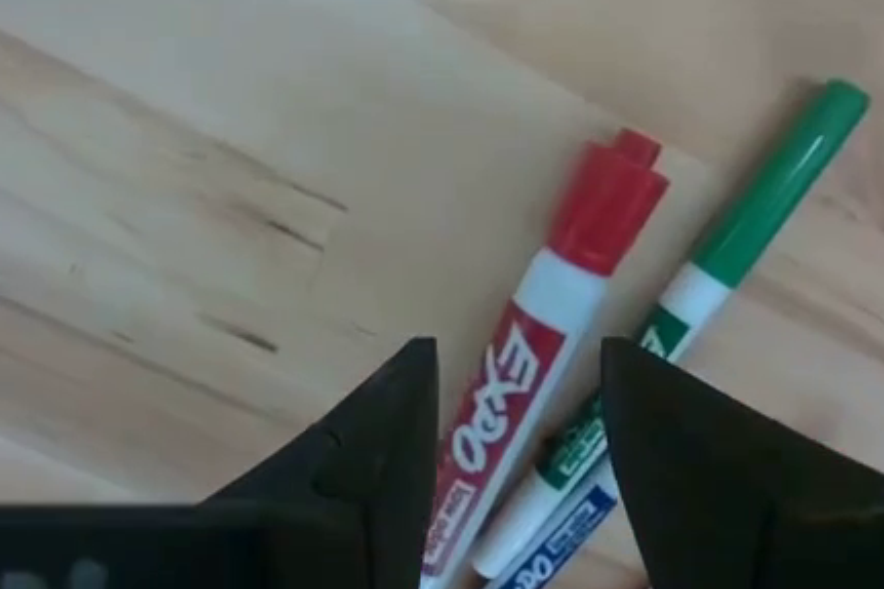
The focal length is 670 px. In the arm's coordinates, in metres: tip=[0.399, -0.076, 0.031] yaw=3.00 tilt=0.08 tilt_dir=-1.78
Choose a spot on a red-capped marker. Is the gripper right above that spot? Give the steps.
Red-capped marker: pixel (546, 343)
Going straight down, the gripper lands at: (502, 276)
Offset right in the picture: about 0.009 m
Offset up in the picture: about -0.011 m
Picture right, in the arm's axes = (cos(yaw), sin(yaw)) = (cos(3.00), sin(3.00)) = (-0.990, 0.141)
Picture up, in the arm's axes = (-sin(yaw), cos(yaw)) = (-0.141, -0.990)
Move = offset right * picture right + offset up * picture up = 0.009 * (-0.990, 0.141) + (-0.011) * (-0.141, -0.990) = (-0.007, 0.012) m
New position = tip + move = (0.399, -0.076) + (-0.007, 0.012) = (0.392, -0.064) m
Length of the move = sqrt((-0.007)^2 + 0.012^2) = 0.014 m
Lined up (within 0.02 m)? 0.014 < 0.02, so yes
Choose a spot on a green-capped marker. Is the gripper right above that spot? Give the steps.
Green-capped marker: pixel (743, 226)
Going straight down, the gripper lands at: (502, 276)
Offset right in the picture: about 0.051 m
Offset up in the picture: about 0.012 m
Picture right, in the arm's axes = (cos(yaw), sin(yaw)) = (cos(3.00), sin(3.00)) = (-0.990, 0.141)
Picture up, in the arm's axes = (-sin(yaw), cos(yaw)) = (-0.141, -0.990)
Move = offset right * picture right + offset up * picture up = 0.051 * (-0.990, 0.141) + 0.012 * (-0.141, -0.990) = (-0.052, -0.005) m
New position = tip + move = (0.399, -0.076) + (-0.052, -0.005) = (0.347, -0.081) m
Length of the move = sqrt((-0.052)^2 + (-0.005)^2) = 0.052 m
Lined up (within 0.02 m)? 0.052 >= 0.02, so no
